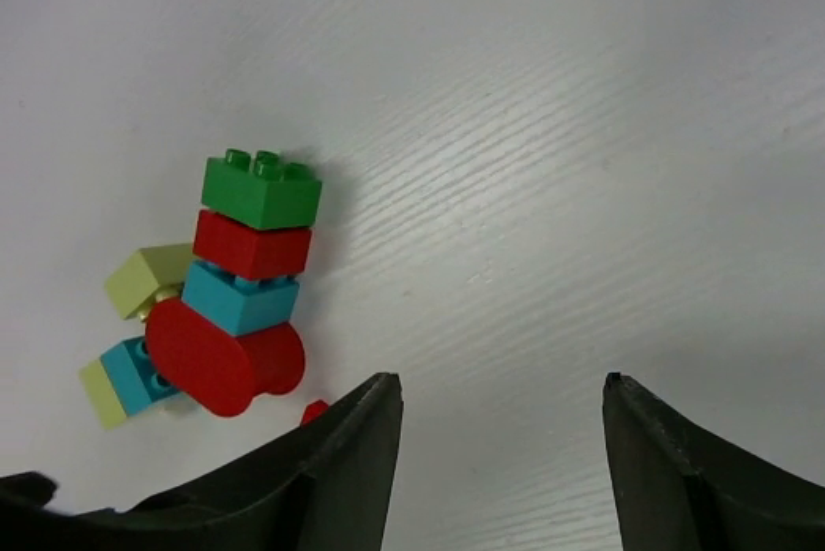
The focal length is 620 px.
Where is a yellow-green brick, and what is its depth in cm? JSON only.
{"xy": [111, 412], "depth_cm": 28.7}
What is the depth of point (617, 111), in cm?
20.5
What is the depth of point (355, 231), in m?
0.254
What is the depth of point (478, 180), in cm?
22.9
